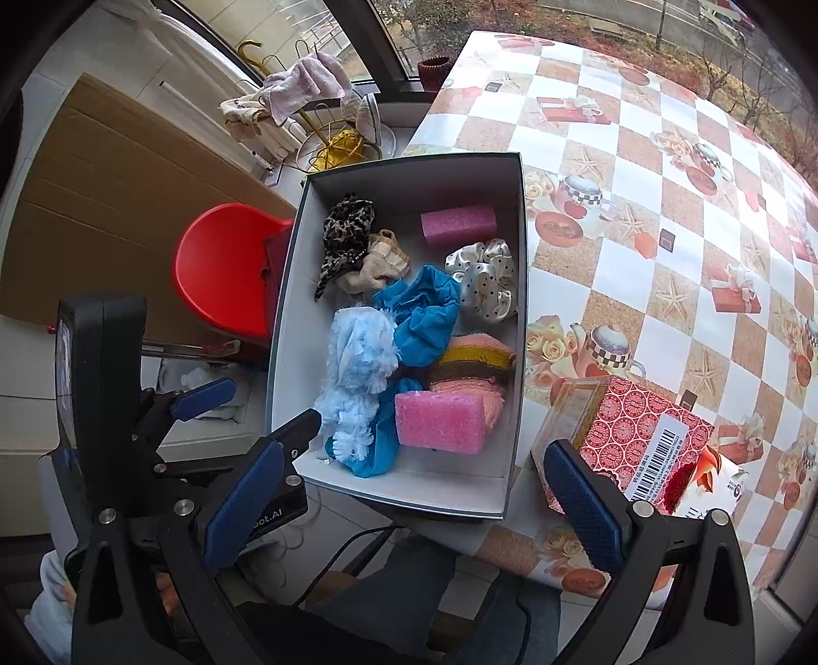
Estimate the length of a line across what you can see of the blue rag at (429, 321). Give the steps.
Real span: about 6.4 cm
Edge pixels: (412, 283), (443, 353)
Span in the image = sqrt((443 - 412)^2 + (353 - 283)^2) = 77 px
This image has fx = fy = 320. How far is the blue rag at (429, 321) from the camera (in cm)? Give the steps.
Distance = focal length * real span / span in the image = 320 * 6.4 / 77 = 26.6 cm
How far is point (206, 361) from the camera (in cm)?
87.5
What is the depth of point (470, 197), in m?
0.29
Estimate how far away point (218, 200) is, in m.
0.68
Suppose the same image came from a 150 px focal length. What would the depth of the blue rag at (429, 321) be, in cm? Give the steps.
Distance = focal length * real span / span in the image = 150 * 6.4 / 77 = 12.5 cm
